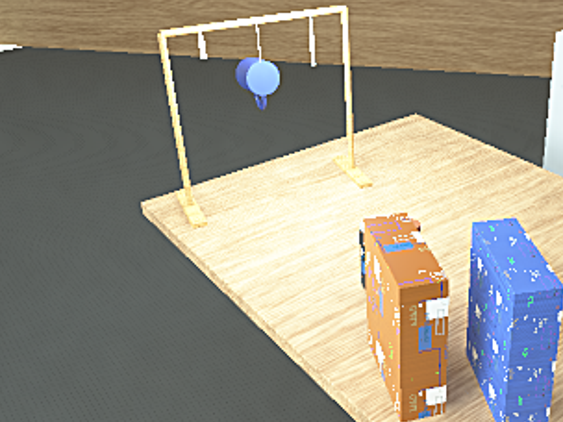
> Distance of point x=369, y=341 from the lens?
109.1cm
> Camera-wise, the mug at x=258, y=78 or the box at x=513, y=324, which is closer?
the box
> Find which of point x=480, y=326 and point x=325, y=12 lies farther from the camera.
point x=325, y=12
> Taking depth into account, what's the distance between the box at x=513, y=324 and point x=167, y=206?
90.3cm
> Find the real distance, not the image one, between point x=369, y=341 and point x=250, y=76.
60.8cm
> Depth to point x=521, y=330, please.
82.5cm
